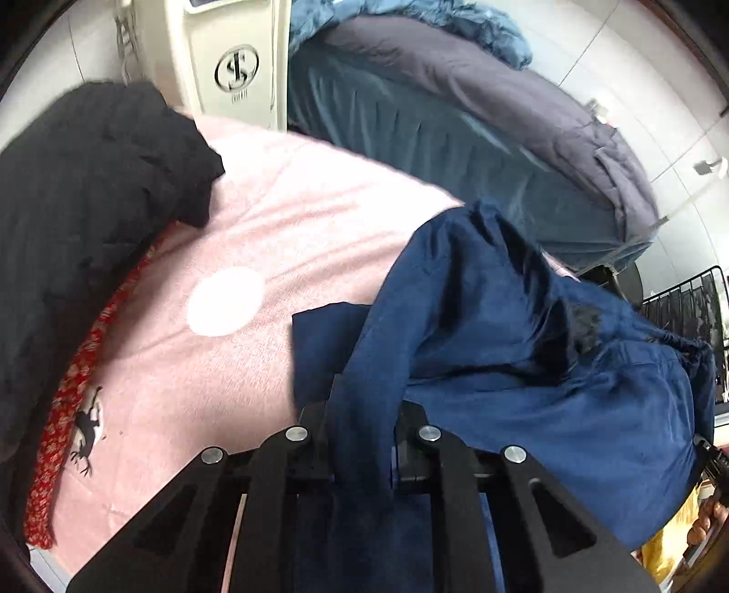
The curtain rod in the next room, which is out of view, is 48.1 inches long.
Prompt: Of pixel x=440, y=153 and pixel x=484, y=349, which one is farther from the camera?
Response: pixel x=440, y=153

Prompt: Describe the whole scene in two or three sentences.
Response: A black two-jawed gripper holds a bunched piece of navy blue fabric above a pink cloth-covered surface. A dark padded item with red patterned fabric beneath it lies on the left, and teal and grey fabrics are piled at the back. A pale floor with tile lines shows around the edges, and part of a hand is visible at the lower right.

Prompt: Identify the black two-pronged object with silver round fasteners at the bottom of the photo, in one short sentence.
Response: It is a gripper.

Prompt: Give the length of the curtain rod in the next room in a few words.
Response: 48.1 inches

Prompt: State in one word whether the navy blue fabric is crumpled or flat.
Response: Crumpled

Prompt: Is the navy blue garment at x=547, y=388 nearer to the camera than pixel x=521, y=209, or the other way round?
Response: the navy blue garment at x=547, y=388

